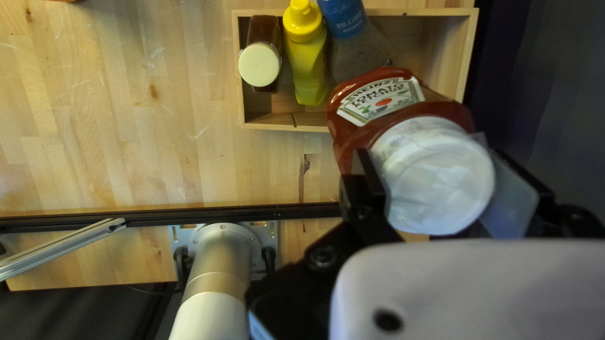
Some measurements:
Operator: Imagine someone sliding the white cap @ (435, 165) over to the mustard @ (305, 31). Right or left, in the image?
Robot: left
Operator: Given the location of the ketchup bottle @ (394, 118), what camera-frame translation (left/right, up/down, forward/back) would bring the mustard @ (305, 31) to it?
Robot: right: 1.5 inches; down: 4.2 inches; back: 6.3 inches
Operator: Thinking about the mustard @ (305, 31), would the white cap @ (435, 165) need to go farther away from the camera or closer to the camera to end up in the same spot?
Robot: farther
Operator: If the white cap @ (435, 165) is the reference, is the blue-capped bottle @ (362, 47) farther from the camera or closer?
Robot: farther
